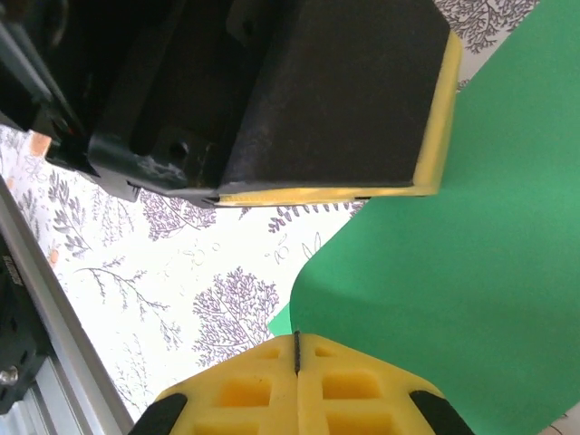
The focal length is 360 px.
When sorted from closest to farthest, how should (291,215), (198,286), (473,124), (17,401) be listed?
(473,124) < (291,215) < (198,286) < (17,401)

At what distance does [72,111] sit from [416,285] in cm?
12.6

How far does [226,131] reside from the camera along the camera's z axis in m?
0.062

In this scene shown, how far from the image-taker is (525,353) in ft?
0.377

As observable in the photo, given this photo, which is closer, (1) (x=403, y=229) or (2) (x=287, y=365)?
(2) (x=287, y=365)

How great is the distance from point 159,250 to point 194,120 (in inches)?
7.20

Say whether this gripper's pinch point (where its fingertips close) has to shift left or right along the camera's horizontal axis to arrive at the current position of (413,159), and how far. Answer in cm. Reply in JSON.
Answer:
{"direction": "right", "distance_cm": 2.2}

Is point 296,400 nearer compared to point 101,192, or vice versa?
point 296,400

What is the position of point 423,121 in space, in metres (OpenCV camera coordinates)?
(0.025, -0.018, 0.068)

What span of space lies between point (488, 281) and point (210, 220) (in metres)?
0.145

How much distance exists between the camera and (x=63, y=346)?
0.256 meters

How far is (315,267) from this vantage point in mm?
163

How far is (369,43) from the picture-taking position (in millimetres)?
63

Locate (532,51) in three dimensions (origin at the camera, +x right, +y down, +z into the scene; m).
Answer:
(0.094, -0.065, 0.137)

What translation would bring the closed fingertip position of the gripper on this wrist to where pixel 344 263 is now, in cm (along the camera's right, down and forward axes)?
(2.2, -1.5, 6.3)

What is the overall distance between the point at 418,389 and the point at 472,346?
0.076m

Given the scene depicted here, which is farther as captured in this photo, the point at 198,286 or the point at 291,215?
the point at 198,286

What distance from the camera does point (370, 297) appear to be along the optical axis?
0.147 m

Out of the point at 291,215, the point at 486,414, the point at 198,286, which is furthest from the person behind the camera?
the point at 198,286

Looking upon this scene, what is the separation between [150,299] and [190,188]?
184 millimetres

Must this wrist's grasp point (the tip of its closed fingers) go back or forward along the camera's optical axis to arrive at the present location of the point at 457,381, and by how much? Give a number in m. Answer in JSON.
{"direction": "forward", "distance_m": 0.032}

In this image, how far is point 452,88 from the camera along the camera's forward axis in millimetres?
72

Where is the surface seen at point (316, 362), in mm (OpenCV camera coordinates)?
(5, 30, 74)

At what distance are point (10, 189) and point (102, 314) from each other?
22.2cm

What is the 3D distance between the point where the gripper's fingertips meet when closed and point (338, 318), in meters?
0.062

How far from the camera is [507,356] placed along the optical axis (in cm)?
11.8

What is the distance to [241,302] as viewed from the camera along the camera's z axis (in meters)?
0.185
